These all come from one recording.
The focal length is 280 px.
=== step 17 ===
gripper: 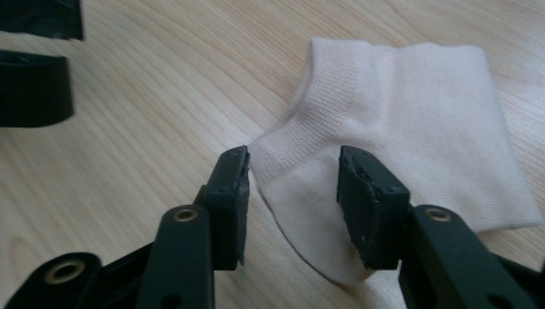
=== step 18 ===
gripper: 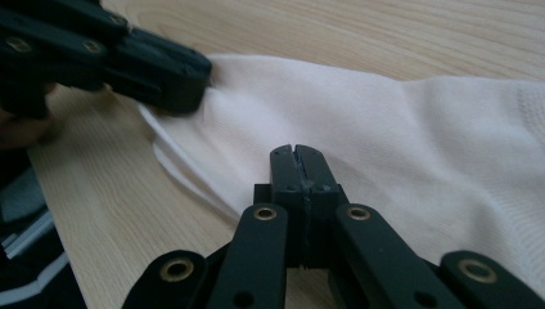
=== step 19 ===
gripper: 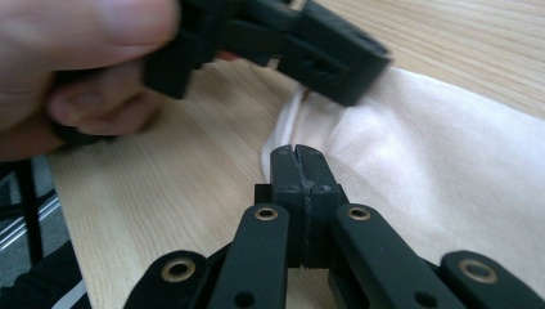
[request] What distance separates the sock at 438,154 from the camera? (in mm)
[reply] 105 mm
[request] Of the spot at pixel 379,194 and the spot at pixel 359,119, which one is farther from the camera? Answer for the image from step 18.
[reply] The spot at pixel 359,119
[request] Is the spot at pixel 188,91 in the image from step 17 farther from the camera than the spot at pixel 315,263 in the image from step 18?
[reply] Yes
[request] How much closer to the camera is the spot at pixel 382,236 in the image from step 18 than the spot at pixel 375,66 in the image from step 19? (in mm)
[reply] 45 mm
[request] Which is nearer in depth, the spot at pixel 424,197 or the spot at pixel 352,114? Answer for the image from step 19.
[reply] The spot at pixel 424,197
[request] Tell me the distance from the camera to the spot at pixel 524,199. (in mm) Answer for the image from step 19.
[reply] 89 mm
